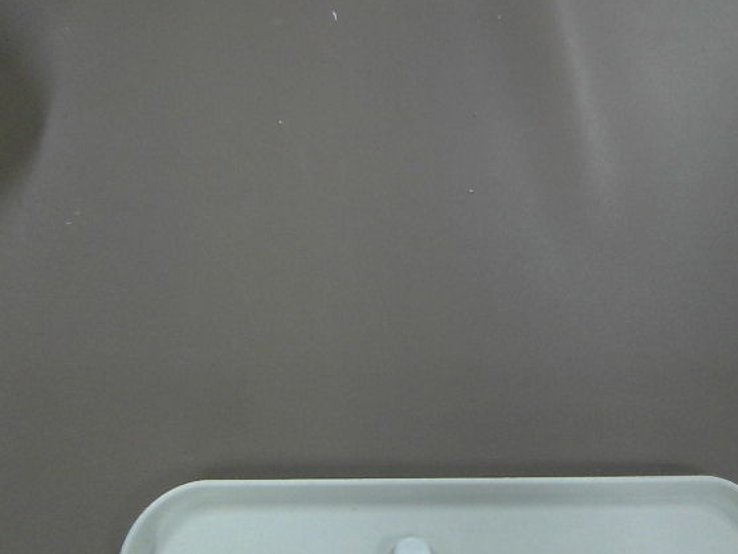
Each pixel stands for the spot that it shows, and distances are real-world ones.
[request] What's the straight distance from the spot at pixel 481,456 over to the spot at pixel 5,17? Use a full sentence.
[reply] distance from the spot at pixel 481,456 to the spot at pixel 5,17 is roughly 371 millimeters
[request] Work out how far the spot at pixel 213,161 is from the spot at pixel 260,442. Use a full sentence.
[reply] Between the spot at pixel 213,161 and the spot at pixel 260,442, the distance is 154 millimeters.
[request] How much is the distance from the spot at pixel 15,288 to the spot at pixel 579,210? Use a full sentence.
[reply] The actual distance between the spot at pixel 15,288 and the spot at pixel 579,210 is close to 294 millimeters.
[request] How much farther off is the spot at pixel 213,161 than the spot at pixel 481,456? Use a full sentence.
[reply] Behind the spot at pixel 481,456, at a greater camera distance, sits the spot at pixel 213,161, by 56 millimeters.
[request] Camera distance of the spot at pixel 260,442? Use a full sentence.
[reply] Measured from the camera, the spot at pixel 260,442 is 281 millimeters away.
